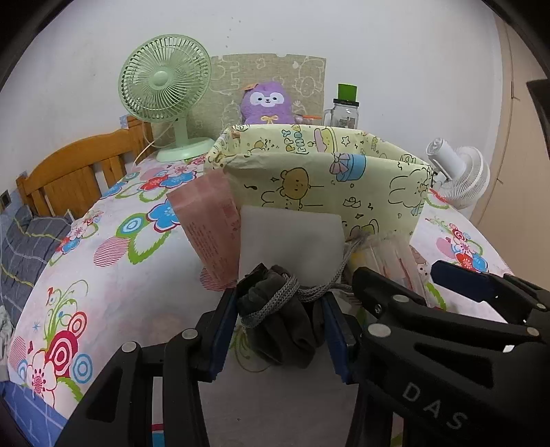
**Question:** Report the depth difference of the green fan seen at (165,86) with respect to the point at (205,392). Give it in metres. Leave out the unit.
**Answer:** 0.200

**Question:** Between the pink packet seen at (209,227) and the purple plush seen at (266,103), what's the distance in metres? Leave out the unit.
**Answer:** 0.483

**Question:** How far back from the lens is the white foam block seen at (290,240) in metres? Leave out the unit.
**Answer:** 0.133

**Question:** distance camera the dark grey drawstring pouch seen at (278,323)
Give it in metres. Leave out the unit.
**Answer:** 0.104

**Question:** At what distance from the camera does the point at (337,271) appear in metres? Leave out the unit.
**Answer:** 0.126

**Question:** How far does the pink packet seen at (209,227) lie from the point of view of this shot in metres? Leave out the unit.
**Answer:** 0.130

**Question:** What's the straight distance from the green fan seen at (165,86) over to the point at (205,392) in metres? Leave out the unit.
**Answer:** 0.494

